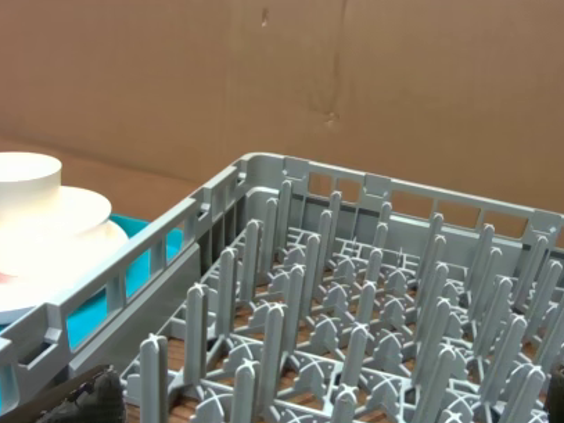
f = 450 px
1. Looking at this photo's reflection in a mirror, which side of the picture is the round white plate @ [9, 296] on, left or right?
[a] left
[b] right
b
2. Would a gripper starting at the left edge of the image have less or more risk of hitting the round white plate @ [9, 296] than one at the right edge?
[a] less
[b] more
b
